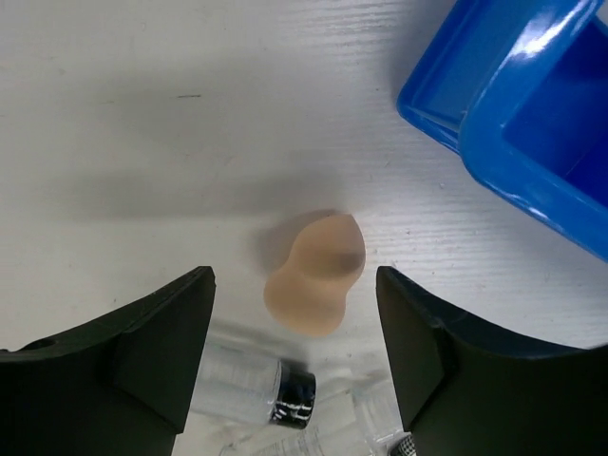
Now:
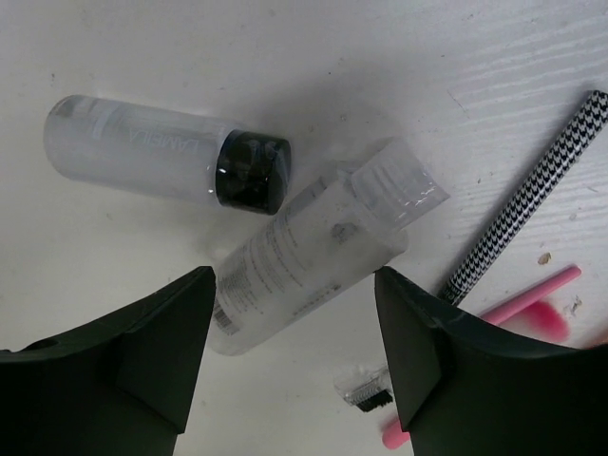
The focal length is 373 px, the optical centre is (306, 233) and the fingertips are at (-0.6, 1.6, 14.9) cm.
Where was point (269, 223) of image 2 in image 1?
[299, 433]
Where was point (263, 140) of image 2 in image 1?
[304, 384]
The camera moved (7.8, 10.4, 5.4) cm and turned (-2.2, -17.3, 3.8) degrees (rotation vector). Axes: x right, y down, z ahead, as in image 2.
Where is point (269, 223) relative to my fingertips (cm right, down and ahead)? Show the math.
In image 1: (299, 433)
Lens distortion: small
Corrected for the turn = (299, 433) rotated by (2.2, 17.3, -3.8) degrees = (427, 420)
Disparity in y = 420 − 223 = 197 px
Pixels from centre = 420 − 233 = 187 px
Depth = (focal length × move down − pixels from centre × move ahead) ÷ disparity = (373 × 10.4 − 187 × 5.4) ÷ 197 = (3879.2 − 1009.8) ÷ 197 = 2869.4 ÷ 197 = 14.6 cm
Right of the camera = (x − centre x) × depth ÷ focal length = (269 − 306) × 14.6 ÷ 373 = -1.4 cm
Down from the camera = (y − centre y) × depth ÷ focal length = (223 − 233) × 14.6 ÷ 373 = -0.4 cm
Offset = (right, down, depth) − fingertips = (-1.4, -0.4, 14.6) − (-0.6, 1.6, 14.9) = (-0.8, -2.0, -0.3) cm
Between the fingers? maybe
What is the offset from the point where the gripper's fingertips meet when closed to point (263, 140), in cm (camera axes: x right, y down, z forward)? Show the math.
In image 1: (304, 384)
Lens distortion: small
Corrected for the turn = (304, 384) rotated by (2.2, 17.3, -3.8) degrees = (429, 370)
Disparity in y = 370 − 140 = 230 px
Pixels from centre = 370 − 233 = 137 px
Depth = (focal length × move down − pixels from centre × move ahead) ÷ disparity = (373 × 10.4 − 137 × 5.4) ÷ 230 = (3879.2 − 739.8) ÷ 230 = 3139.4 ÷ 230 = 13.6 cm
Right of the camera = (x − centre x) × depth ÷ focal length = (263 − 306) × 13.6 ÷ 373 = -1.6 cm
Down from the camera = (y − centre y) × depth ÷ focal length = (140 − 233) × 13.6 ÷ 373 = -3.4 cm
Offset = (right, down, depth) − fingertips = (-1.6, -3.4, 13.6) − (-0.6, 1.6, 14.9) = (-1.0, -5.0, -1.3) cm
Between the fingers? no
